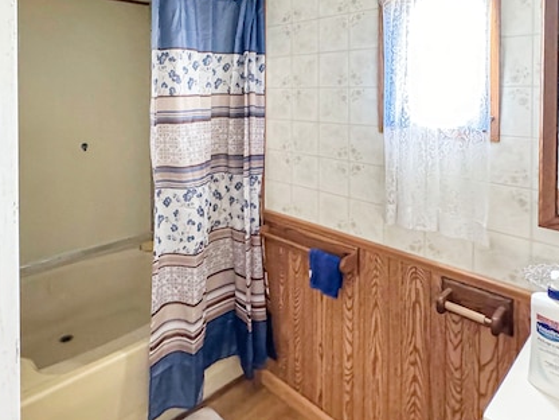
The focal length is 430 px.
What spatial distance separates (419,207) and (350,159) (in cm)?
38

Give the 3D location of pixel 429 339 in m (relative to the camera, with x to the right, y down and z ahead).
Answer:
(0.57, 0.50, 1.79)

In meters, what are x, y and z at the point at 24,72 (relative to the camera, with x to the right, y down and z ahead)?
(-1.49, -0.81, 2.36)

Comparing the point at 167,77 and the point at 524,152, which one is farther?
the point at 167,77

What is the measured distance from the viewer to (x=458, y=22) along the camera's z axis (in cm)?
153

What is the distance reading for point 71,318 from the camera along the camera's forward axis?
263 centimetres

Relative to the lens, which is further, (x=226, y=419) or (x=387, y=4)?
(x=226, y=419)

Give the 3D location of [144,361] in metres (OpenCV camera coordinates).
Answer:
(-0.64, 0.71, 1.99)

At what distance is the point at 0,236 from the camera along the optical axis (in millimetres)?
1021

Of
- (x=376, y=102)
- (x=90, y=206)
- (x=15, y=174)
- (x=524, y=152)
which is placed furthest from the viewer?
(x=90, y=206)

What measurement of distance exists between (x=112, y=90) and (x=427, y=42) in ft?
6.69

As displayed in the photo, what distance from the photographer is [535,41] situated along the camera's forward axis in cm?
143

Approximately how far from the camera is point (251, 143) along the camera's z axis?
7.33ft

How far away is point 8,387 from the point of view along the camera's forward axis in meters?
1.07

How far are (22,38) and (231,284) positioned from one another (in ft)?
6.05

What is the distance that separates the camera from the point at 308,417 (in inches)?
89.1

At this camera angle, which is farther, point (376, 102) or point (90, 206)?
point (90, 206)

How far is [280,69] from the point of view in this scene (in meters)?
2.17

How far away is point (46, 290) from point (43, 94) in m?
1.19

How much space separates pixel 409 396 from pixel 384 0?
1573mm

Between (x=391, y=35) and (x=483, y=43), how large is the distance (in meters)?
0.33

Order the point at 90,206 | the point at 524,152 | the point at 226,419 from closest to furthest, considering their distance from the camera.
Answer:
the point at 524,152 < the point at 226,419 < the point at 90,206

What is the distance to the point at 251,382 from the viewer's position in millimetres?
2501
